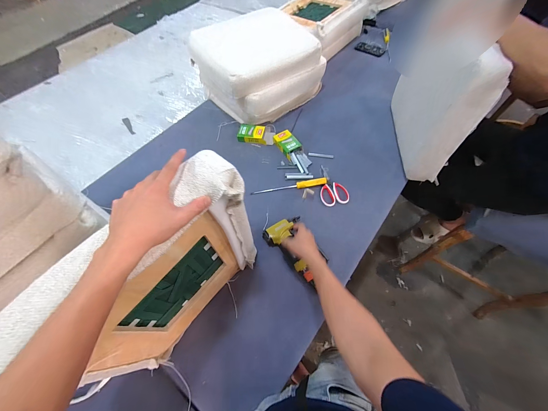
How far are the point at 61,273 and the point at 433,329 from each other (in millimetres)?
1528

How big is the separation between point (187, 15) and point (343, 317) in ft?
8.201

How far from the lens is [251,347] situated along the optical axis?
0.629 meters

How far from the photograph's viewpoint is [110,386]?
1.933 feet

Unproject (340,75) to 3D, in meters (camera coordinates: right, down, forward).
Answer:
(0.341, -0.663, 1.189)

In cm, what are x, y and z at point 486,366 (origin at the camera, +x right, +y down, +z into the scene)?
(111.4, 84.5, 122.4)

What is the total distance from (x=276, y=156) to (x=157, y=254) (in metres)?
0.701

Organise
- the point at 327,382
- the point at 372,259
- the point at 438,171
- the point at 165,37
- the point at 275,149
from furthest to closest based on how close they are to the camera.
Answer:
the point at 165,37 → the point at 372,259 → the point at 275,149 → the point at 438,171 → the point at 327,382

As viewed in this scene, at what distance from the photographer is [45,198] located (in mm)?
415

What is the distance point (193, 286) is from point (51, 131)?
4.273 ft

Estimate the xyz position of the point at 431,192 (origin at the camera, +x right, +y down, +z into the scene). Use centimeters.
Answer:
(76.0, -6.3, 112.2)

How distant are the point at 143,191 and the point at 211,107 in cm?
95.2

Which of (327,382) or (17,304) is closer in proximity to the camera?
(17,304)

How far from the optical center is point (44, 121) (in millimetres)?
1297

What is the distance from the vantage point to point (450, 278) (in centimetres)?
143.4

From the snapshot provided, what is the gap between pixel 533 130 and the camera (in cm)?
77.9

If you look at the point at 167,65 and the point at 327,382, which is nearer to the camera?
the point at 327,382

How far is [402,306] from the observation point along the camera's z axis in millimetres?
1303

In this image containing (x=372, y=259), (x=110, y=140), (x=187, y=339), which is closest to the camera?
(x=187, y=339)

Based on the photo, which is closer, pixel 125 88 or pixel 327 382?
pixel 327 382

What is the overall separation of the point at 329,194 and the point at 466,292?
123.4 cm

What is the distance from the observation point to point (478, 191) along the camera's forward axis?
1003 mm

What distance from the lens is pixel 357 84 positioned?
1150 mm
